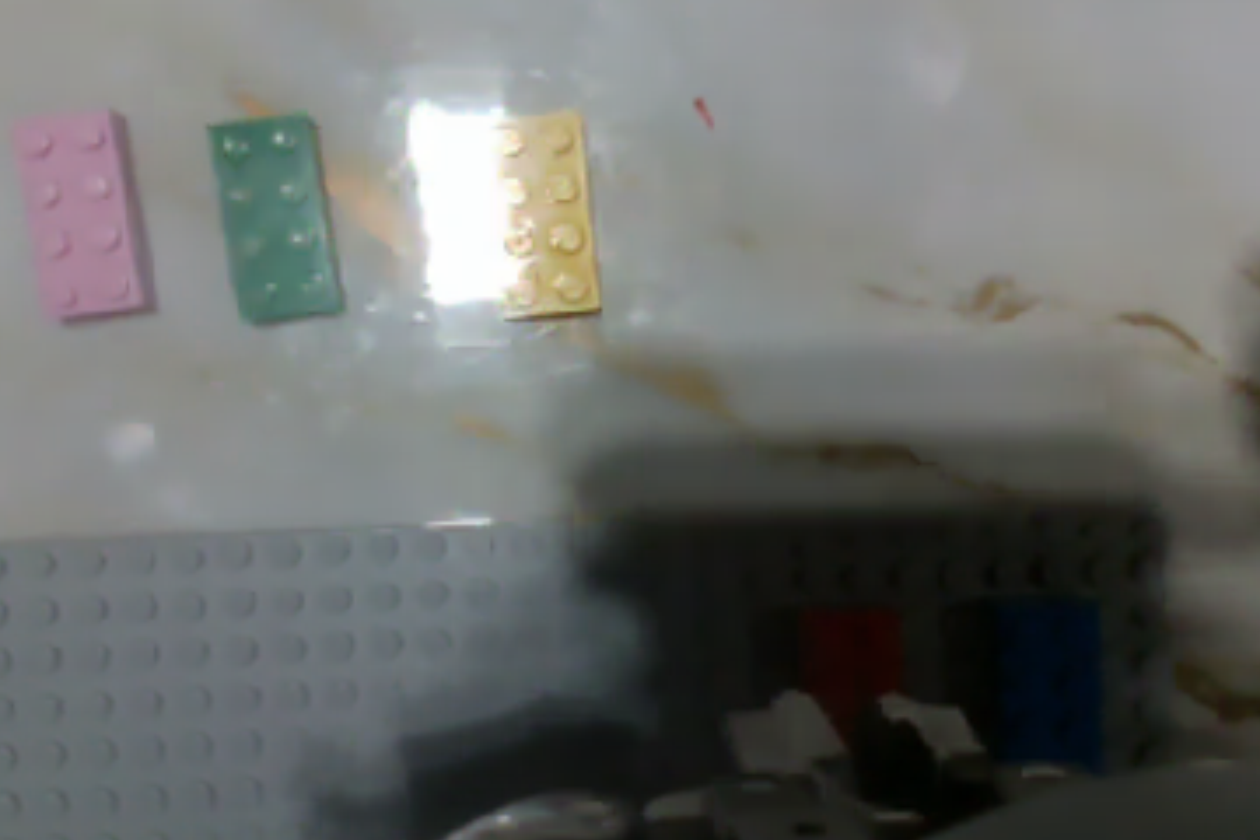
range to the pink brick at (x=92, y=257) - 25 cm
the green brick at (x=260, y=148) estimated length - 3 cm
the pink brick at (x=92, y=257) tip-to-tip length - 3 cm
